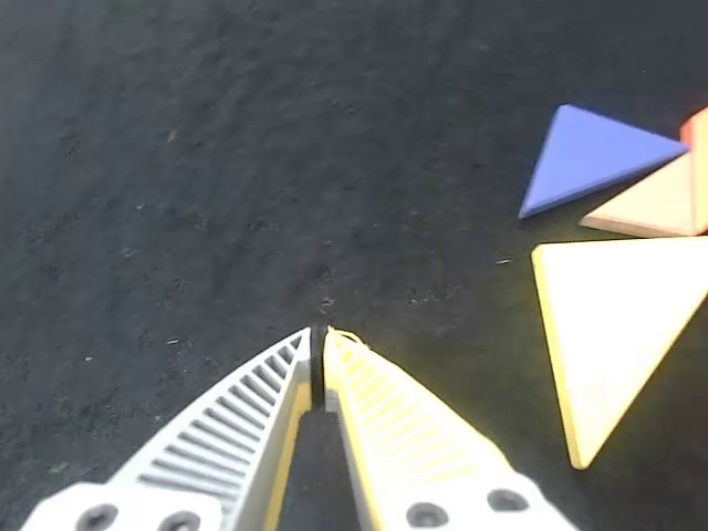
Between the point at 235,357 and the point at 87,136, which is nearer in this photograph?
the point at 235,357

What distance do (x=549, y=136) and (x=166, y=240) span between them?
136 mm

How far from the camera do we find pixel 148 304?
163 millimetres

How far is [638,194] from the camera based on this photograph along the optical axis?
6.65 inches

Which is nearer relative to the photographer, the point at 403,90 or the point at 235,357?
the point at 235,357

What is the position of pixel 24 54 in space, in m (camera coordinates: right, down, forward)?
(-0.125, -0.081, 0.199)

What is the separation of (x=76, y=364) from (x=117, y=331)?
0.01 meters

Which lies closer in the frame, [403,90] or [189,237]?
[189,237]

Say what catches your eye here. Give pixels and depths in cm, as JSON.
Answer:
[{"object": "yellow triangle", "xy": [620, 333], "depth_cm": 14.6}]

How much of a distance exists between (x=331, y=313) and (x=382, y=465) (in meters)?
0.08

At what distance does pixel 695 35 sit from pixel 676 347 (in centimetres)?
13.1

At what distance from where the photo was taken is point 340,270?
0.546 feet

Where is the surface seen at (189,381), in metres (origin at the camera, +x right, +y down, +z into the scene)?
(-0.047, 0.037, 0.154)

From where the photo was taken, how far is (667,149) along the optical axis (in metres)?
0.17

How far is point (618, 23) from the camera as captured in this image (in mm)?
202

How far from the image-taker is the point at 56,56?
0.20 metres

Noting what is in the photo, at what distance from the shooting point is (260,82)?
0.19 m

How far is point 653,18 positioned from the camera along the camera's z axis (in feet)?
0.67
